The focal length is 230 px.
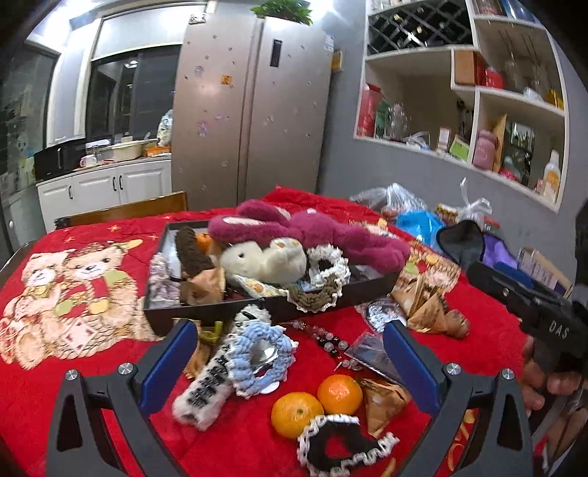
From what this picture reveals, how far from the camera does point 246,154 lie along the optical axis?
117.5 cm

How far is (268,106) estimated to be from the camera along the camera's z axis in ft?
3.497

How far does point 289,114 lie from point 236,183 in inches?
20.25

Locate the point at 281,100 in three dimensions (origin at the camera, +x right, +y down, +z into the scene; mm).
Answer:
(-44, -868, 1070)

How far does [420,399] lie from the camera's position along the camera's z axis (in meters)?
0.063

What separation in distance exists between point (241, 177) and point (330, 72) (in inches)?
36.97

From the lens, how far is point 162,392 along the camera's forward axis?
66 millimetres

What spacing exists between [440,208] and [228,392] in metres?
0.573

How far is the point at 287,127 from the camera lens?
1171 mm

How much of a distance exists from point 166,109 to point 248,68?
3.416 feet

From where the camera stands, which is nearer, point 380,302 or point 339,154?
point 380,302

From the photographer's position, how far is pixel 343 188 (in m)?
1.273

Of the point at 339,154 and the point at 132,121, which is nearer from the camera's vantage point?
the point at 339,154

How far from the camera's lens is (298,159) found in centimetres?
129.7

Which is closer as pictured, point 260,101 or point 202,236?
point 202,236

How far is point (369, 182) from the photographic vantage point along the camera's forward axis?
1059 mm

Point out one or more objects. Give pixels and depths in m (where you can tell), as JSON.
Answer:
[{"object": "black tray", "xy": [282, 313], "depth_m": 0.236}, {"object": "cream plush", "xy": [265, 259], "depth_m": 0.257}, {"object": "blue scrunchie", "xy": [263, 358], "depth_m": 0.197}, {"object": "magenta plush", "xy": [312, 228], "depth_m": 0.291}, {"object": "black-and-white band", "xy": [206, 389]}, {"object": "black lace scrunchie", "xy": [342, 444]}]

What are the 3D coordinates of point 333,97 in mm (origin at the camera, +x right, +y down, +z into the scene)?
(285, -1003, 1174)
